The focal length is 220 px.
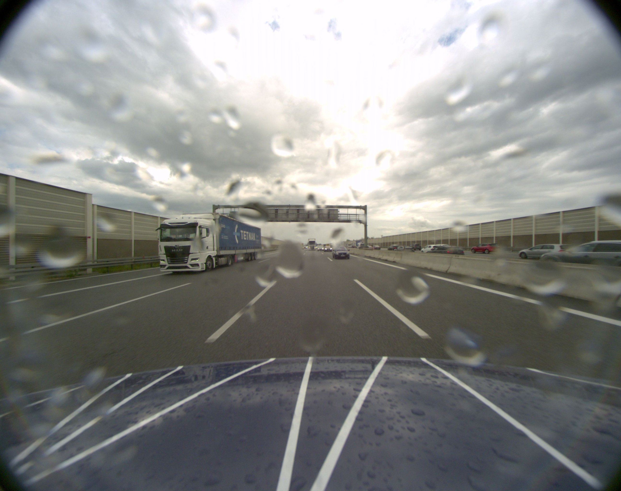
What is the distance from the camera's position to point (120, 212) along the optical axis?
2214 centimetres

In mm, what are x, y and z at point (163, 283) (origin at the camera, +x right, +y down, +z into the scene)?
(-7186, 1739, 10553)

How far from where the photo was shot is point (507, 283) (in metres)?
7.61

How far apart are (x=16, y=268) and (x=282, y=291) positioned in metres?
13.8

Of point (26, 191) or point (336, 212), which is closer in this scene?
point (26, 191)

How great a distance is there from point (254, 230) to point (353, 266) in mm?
13827

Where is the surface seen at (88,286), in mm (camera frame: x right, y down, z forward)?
(-10426, 1800, 10178)

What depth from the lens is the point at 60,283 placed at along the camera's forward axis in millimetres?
11499

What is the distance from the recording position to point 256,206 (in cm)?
3771

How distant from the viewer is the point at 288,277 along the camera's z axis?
11384 mm

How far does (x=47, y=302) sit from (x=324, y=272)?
1148cm

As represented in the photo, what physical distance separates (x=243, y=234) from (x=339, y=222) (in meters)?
20.2

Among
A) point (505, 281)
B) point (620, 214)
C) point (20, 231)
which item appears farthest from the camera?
point (620, 214)

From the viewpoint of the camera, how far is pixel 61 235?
1381 cm

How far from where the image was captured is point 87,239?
1520 centimetres

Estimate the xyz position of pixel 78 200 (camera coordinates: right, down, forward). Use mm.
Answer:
(-15814, -3194, 14763)

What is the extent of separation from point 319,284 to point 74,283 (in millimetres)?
12853

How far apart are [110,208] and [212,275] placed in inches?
638

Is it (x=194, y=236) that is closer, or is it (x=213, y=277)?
(x=213, y=277)

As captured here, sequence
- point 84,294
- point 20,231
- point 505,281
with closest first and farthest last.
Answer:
1. point 505,281
2. point 84,294
3. point 20,231

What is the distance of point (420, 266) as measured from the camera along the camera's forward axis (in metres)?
13.8

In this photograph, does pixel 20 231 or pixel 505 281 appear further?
pixel 20 231

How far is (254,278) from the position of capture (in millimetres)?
11539
